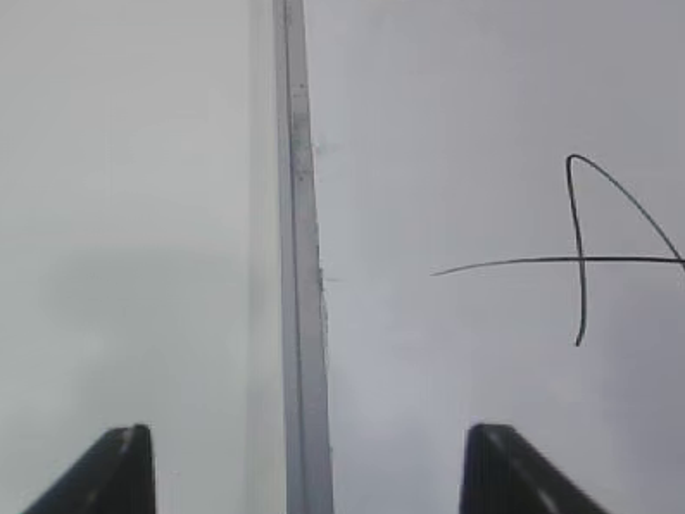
- Estimate the distance between the fingertips and the board at (465, 413).
- Looks like 224 millimeters.
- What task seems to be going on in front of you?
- It seems to involve writing on or wiping a whiteboard-like surface, though the photo alone doesn't show which.
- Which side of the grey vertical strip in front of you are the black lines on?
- The black lines are to the right of the grey strip.
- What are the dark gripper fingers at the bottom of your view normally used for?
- Grasping and holding objects
